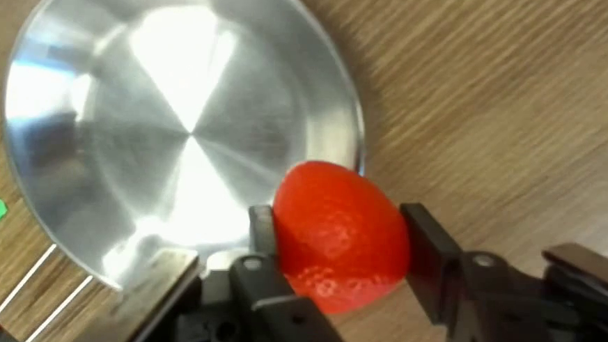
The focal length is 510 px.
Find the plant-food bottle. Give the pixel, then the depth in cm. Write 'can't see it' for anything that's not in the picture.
can't see it
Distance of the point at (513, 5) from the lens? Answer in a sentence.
The point at (513, 5) sits about 19 cm away.
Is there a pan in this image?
Yes
